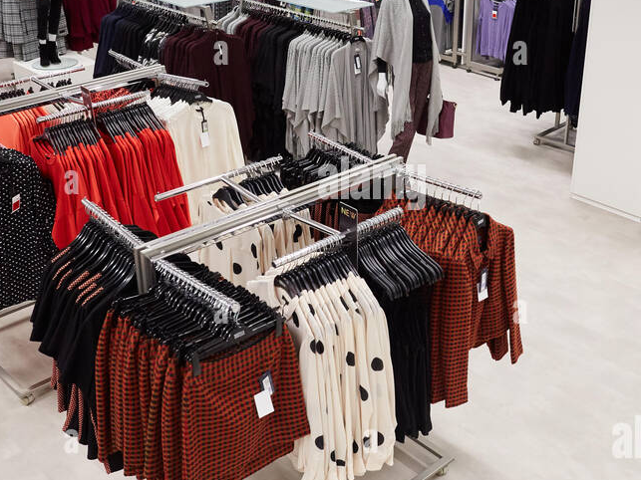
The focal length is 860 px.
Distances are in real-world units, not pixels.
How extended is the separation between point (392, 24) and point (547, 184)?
2009 millimetres

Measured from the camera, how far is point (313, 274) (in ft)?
9.88

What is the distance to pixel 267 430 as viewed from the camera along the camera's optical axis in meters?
2.94

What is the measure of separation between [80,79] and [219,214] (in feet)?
16.5

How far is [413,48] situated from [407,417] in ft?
9.86

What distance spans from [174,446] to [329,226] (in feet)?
3.78

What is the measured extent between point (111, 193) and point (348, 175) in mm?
1445

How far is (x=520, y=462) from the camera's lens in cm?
389

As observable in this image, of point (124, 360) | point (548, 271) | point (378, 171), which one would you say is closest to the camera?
point (124, 360)

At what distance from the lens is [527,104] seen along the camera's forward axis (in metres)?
7.12

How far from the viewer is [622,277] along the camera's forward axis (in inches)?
211

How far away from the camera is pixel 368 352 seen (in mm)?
3051

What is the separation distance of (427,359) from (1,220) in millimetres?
2088

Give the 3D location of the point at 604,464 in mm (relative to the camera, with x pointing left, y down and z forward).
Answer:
(-1299, 1027, 3855)

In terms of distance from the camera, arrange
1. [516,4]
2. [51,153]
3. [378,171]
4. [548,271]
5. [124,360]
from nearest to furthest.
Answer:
[124,360] → [378,171] → [51,153] → [548,271] → [516,4]

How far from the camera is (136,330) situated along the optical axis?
2806 mm

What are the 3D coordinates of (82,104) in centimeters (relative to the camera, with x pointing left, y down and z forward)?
(119, -68, 438)

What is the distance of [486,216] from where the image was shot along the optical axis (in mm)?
3369

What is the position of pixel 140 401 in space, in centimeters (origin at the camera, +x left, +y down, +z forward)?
(59, 54, 289)

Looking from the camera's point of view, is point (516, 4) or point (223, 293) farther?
point (516, 4)

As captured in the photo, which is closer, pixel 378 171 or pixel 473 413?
pixel 378 171

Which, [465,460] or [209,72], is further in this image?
[209,72]

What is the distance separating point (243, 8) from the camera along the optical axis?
6.30 metres
